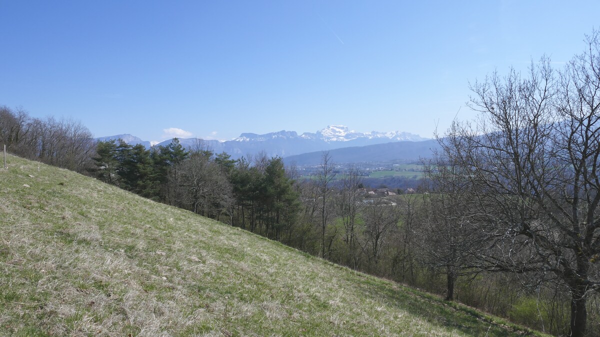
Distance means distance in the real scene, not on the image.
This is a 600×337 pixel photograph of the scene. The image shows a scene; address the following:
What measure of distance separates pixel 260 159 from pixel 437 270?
5477 centimetres

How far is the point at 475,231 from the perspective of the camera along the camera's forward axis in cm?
1188

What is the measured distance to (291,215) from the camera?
134ft

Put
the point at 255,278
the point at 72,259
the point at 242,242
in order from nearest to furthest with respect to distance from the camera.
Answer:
the point at 72,259
the point at 255,278
the point at 242,242

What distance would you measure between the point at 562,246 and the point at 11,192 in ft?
63.5

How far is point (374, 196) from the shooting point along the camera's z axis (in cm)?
5709

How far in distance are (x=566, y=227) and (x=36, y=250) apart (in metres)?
15.5

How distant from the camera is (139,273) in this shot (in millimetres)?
6328

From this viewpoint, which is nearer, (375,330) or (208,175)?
(375,330)

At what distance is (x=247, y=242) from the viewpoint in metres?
16.0

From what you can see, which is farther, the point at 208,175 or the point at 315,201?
the point at 315,201

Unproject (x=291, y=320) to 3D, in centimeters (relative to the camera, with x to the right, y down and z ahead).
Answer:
(-19, 331, 639)

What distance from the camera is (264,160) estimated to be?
63844mm

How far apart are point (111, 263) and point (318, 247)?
40036 mm

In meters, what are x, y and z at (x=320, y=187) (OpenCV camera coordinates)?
(3.56, 3.26, 50.41)

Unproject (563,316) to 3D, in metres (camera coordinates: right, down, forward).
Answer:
(18.82, 10.62, 21.00)

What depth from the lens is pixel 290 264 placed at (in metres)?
13.7

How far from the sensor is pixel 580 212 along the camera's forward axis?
38.9 ft

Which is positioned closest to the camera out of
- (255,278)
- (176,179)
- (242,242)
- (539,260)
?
(255,278)

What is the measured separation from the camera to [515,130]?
1204cm

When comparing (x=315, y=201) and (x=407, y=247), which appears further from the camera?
(x=315, y=201)

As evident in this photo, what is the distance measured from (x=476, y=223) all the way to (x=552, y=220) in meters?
2.70

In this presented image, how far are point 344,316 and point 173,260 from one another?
15.6ft
